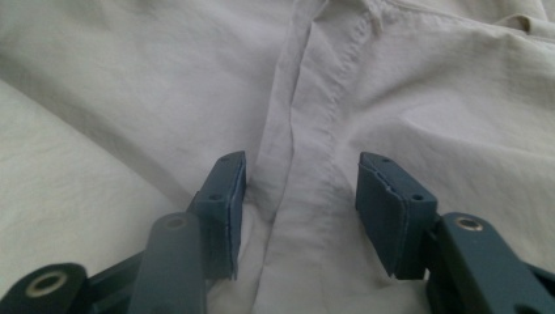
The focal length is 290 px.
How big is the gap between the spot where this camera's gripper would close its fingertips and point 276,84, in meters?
0.038

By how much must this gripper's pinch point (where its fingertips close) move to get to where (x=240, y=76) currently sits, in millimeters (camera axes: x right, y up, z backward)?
(-26, 45, -23)

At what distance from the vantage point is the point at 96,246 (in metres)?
0.080

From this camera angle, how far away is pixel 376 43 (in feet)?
0.429

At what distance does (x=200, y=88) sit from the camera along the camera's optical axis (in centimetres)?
13.1

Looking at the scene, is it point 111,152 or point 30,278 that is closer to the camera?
point 30,278

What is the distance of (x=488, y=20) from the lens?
0.173 metres

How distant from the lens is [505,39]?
0.400 ft

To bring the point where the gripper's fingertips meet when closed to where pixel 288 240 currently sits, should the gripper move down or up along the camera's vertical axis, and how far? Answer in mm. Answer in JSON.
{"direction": "down", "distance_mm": 19}

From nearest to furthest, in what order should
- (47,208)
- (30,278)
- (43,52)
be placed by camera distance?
(30,278)
(47,208)
(43,52)

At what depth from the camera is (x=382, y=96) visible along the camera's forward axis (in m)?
0.117

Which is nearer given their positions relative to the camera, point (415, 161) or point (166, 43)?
point (415, 161)

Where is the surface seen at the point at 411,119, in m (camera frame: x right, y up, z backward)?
(0.051, 0.014, -0.107)

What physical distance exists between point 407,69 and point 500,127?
4.3cm

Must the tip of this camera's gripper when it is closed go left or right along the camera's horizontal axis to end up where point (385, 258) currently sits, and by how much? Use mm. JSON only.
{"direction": "right", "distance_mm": 19}

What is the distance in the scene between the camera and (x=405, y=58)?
12.6cm

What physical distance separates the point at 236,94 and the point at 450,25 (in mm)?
102

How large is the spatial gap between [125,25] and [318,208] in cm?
13.6

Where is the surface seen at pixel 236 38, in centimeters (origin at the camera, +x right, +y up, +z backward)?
(-2.1, 6.1, -14.7)

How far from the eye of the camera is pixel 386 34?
133 mm

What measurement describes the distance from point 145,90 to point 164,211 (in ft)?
0.216

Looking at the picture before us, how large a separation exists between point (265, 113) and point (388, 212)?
6.3cm

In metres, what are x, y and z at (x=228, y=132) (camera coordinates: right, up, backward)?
(-0.018, 0.009, -0.106)

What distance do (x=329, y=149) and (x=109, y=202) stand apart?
0.239 ft

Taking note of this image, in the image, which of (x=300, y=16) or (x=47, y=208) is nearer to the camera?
(x=47, y=208)

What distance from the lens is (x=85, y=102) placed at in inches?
4.03

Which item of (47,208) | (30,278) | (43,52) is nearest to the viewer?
(30,278)
